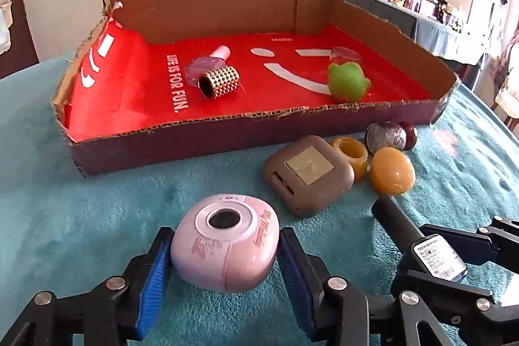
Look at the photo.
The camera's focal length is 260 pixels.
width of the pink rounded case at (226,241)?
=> ~4.3 cm.
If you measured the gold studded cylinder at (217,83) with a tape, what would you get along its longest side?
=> ~3.8 cm.
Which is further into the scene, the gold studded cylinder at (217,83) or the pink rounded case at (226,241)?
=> The gold studded cylinder.
